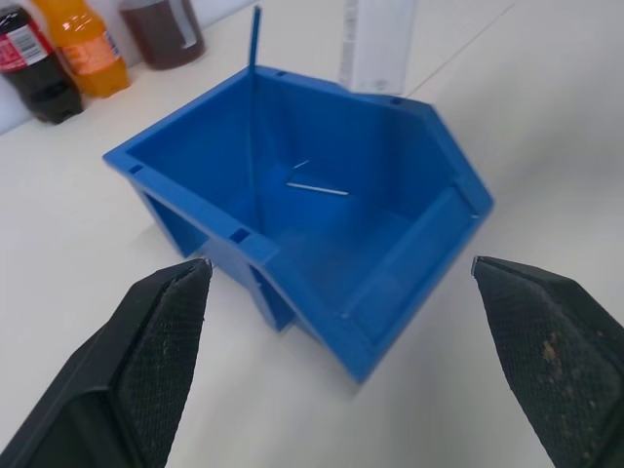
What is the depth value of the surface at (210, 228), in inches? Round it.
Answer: approximately 7 inches
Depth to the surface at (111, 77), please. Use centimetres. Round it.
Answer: approximately 50 centimetres
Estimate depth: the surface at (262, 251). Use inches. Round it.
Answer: approximately 6 inches
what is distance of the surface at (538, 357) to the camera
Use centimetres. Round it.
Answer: approximately 7 centimetres
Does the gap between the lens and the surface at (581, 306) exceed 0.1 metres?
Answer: nope
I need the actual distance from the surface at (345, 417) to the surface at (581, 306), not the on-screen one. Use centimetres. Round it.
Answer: approximately 14 centimetres
